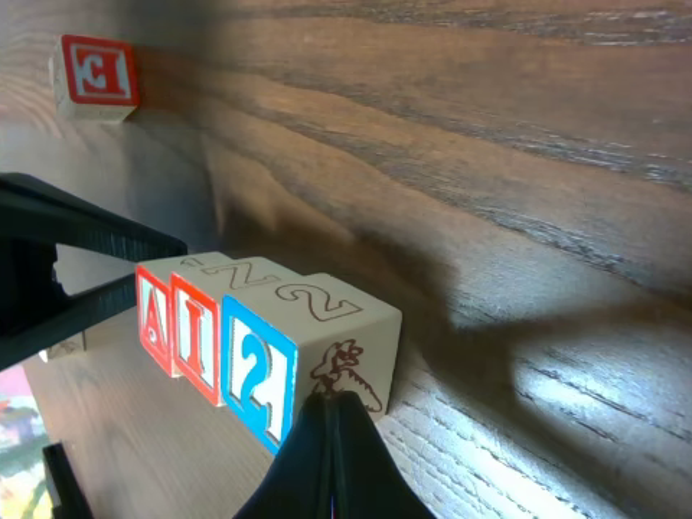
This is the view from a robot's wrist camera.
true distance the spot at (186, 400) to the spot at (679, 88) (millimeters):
213
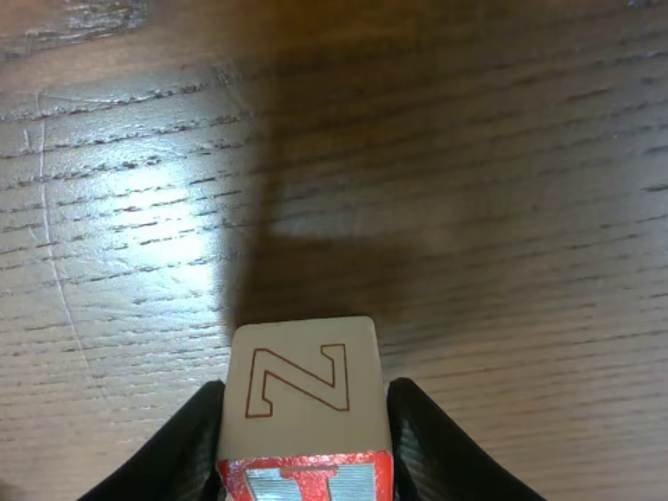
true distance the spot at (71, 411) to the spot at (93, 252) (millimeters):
56
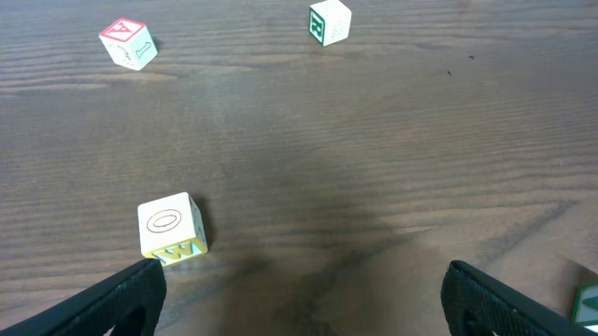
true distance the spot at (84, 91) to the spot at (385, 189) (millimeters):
272
